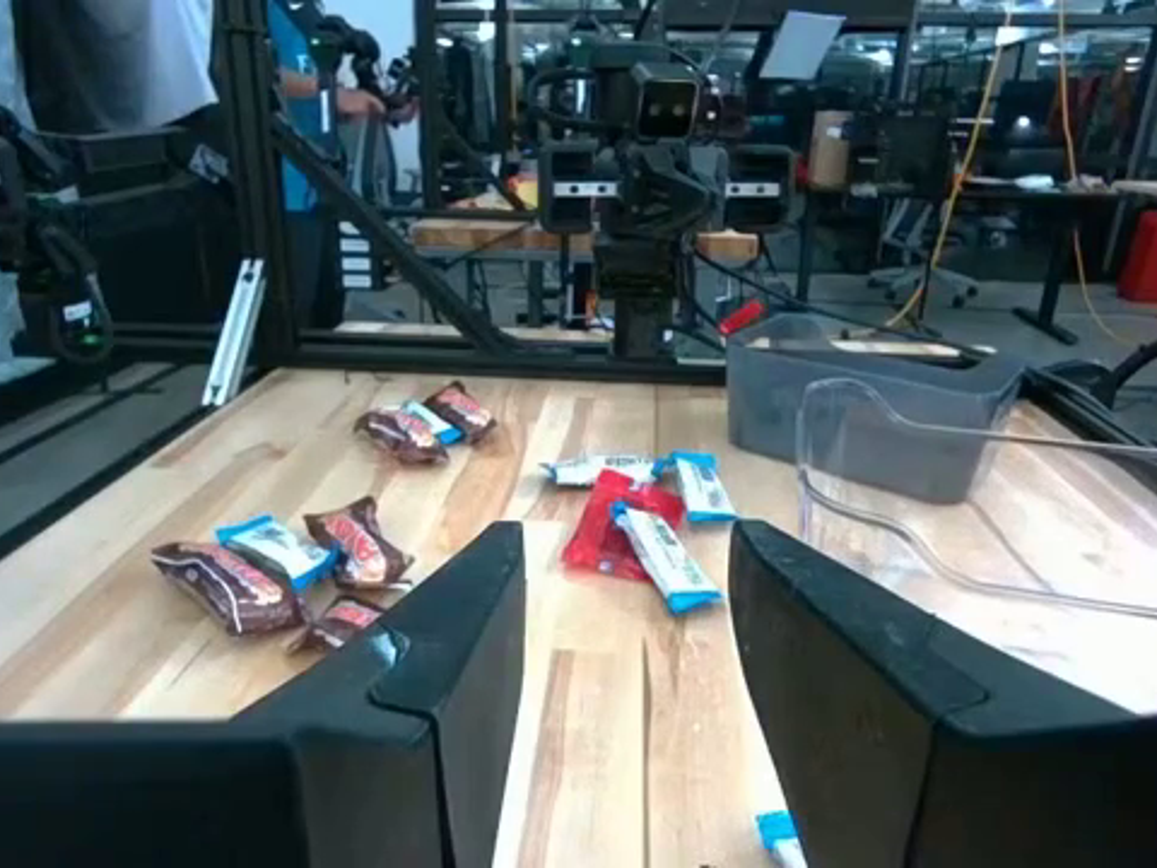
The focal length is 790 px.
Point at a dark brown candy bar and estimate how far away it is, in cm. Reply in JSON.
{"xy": [251, 603], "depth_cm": 37.5}
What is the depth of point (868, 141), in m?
3.62
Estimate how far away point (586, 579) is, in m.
0.43
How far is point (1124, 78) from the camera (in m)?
3.79
